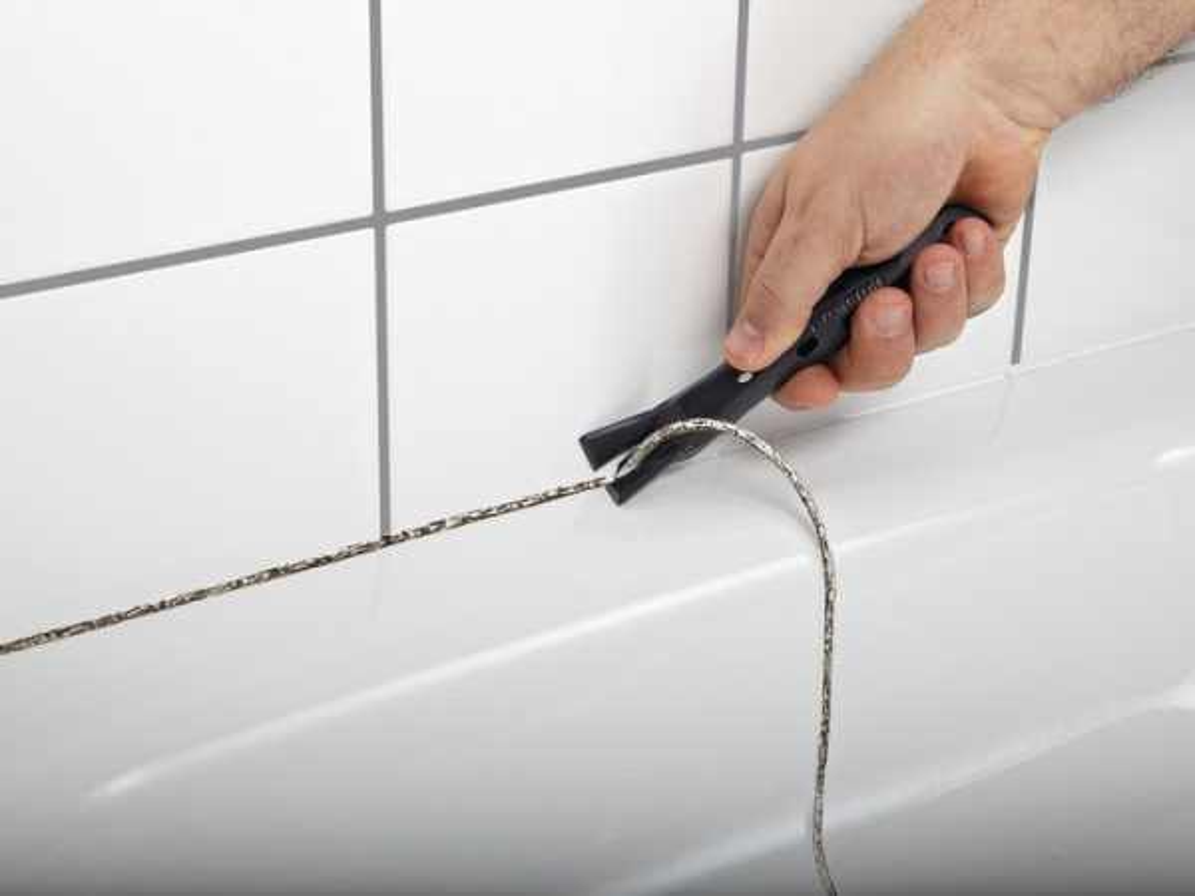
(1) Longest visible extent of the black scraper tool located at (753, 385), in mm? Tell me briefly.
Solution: 183 millimeters.
